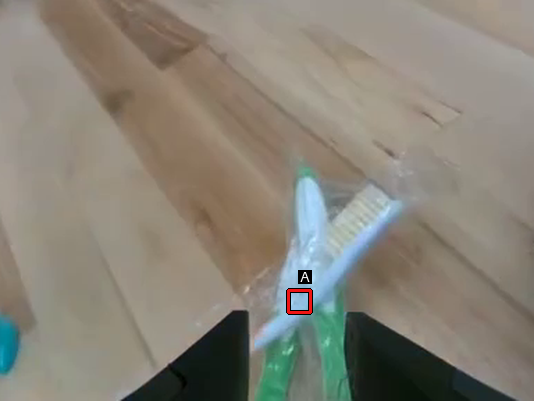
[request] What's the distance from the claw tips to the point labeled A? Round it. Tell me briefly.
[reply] Estimated at 6 centimeters.
